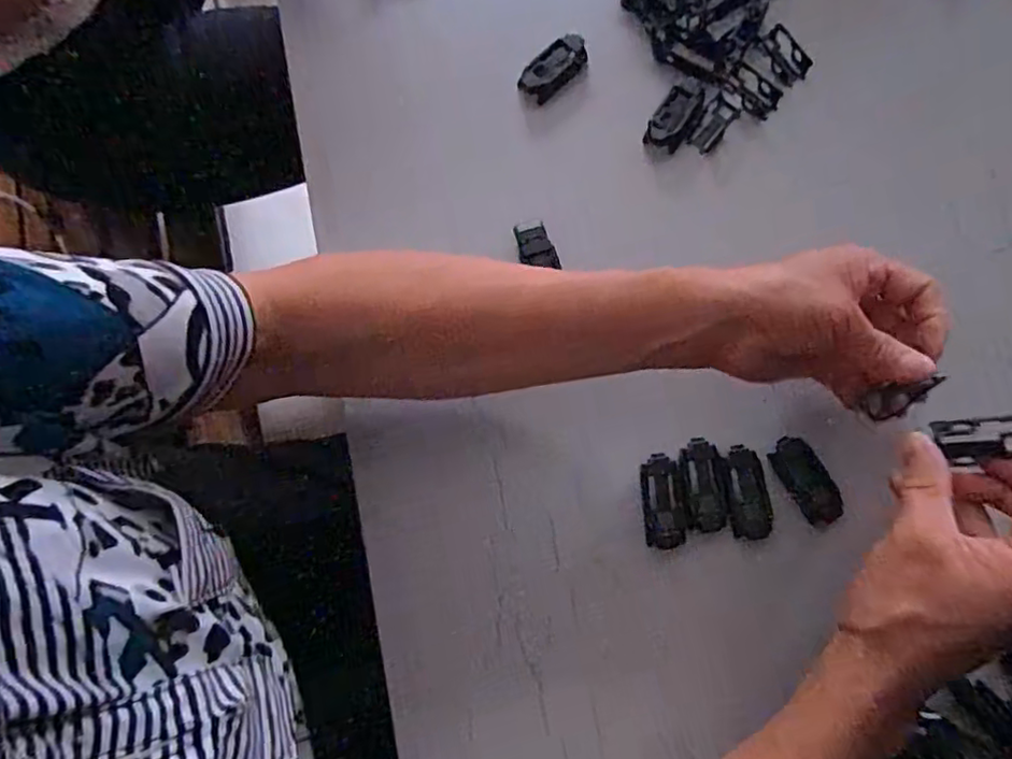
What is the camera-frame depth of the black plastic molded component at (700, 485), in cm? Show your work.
Edges: (696, 438), (710, 533)
Physical size across the line of sight ~ 5.3 cm
Apparent size = sqrt((710 - 696)**2 + (533 - 438)**2) = 96 px
Focal length ~ 650 px
Distance from the camera = focal length * physical size / apparent size = 650 * 5.3 / 96 = 35.9 cm
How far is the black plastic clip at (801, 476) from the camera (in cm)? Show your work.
Edges: (778, 439), (834, 522)
Physical size across the line of sight ~ 5.5 cm
Apparent size = sqrt((834 - 778)**2 + (522 - 439)**2) = 100 px
Distance from the camera = focal length * physical size / apparent size = 650 * 5.5 / 100 = 35.8 cm
